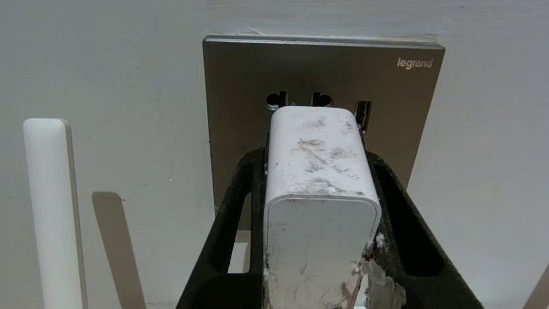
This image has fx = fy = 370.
Q: What depth would a depth sensor at the camera report for the wall socket near (x=417, y=115)?
A: About 14.2 cm
Q: From this vantage point, how far off is the point at (x=84, y=220)?
A: About 17.7 cm
Q: Taking 17 cm as the threshold, is the point at (x=74, y=263) beyond it from the camera? True or false?
A: False
Q: Relative to the camera, is the adapter near (x=319, y=219) nearer than the point at (x=154, y=99)? True or false?
A: True
Q: What's the distance to the point at (x=280, y=195) from the camera position?
A: About 8.6 cm
Q: How far into the scene is the point at (x=189, y=87), counting from the camera?
A: About 14.4 cm
Q: Can you see whether the point at (x=416, y=21) or the point at (x=16, y=146) is farther from the camera?
A: The point at (x=16, y=146)
